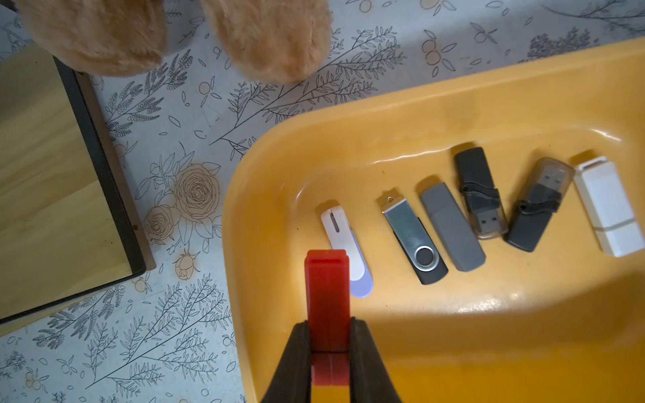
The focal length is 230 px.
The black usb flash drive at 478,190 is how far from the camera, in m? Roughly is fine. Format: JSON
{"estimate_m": 0.14}
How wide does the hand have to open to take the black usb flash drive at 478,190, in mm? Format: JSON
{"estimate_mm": 20}
